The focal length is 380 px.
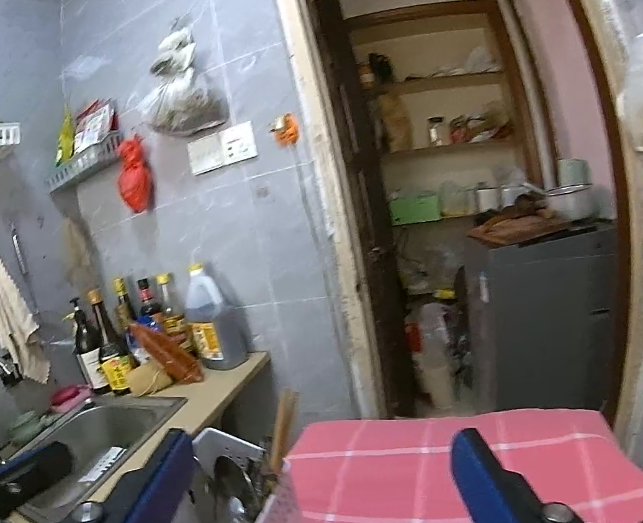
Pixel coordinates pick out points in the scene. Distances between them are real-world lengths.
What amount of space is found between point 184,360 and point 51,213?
611mm

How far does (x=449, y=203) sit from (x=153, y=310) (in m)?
1.573

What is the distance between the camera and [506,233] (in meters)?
1.139

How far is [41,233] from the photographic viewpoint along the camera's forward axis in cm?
86.3

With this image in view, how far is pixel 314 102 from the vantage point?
78.8 cm

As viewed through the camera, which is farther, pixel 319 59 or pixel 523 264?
pixel 523 264

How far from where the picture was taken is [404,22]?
1.790 meters

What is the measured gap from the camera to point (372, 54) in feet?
6.277

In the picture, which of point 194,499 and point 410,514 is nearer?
point 194,499

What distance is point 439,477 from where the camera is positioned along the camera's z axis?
380mm

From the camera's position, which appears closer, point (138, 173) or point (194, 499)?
point (194, 499)

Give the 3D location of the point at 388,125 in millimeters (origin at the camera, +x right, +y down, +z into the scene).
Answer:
(352, -743, 1955)

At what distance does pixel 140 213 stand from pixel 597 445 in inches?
42.66

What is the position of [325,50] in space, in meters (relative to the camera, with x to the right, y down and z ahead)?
(0.011, -0.558, 0.892)

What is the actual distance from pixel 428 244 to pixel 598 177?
1008mm

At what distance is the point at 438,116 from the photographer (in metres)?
1.975

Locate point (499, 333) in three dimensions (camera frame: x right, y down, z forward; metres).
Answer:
(0.565, 0.211, 1.106)

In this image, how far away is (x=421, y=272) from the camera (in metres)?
2.028

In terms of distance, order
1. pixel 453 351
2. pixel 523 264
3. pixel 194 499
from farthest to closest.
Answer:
pixel 453 351
pixel 523 264
pixel 194 499

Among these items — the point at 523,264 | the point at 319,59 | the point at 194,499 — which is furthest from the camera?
the point at 523,264

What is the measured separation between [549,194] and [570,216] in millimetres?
118

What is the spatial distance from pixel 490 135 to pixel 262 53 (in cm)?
150.1

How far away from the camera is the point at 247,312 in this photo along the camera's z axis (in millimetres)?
917
